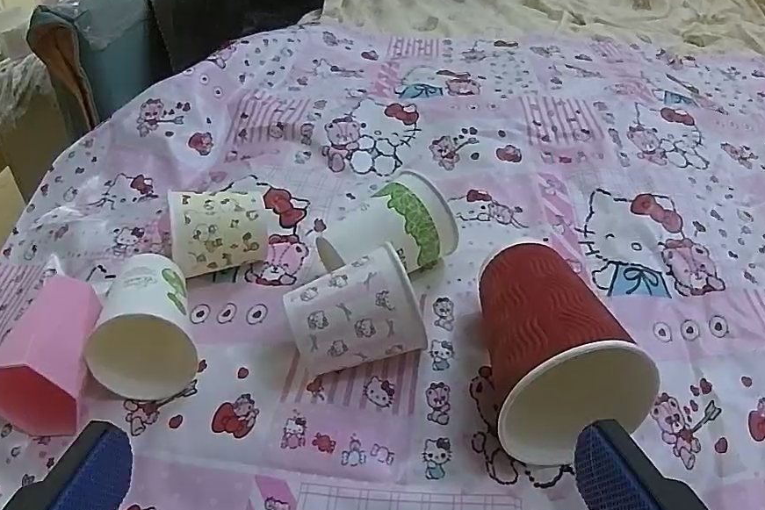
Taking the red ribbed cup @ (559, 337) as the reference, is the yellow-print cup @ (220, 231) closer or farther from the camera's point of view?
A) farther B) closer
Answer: A)
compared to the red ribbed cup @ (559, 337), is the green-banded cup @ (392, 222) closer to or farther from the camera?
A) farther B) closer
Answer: A)
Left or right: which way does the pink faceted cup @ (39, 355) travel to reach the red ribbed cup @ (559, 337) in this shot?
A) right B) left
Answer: A)
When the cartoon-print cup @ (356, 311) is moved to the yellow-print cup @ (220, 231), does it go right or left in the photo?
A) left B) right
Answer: A)
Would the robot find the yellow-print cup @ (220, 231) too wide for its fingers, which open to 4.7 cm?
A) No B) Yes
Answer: B)
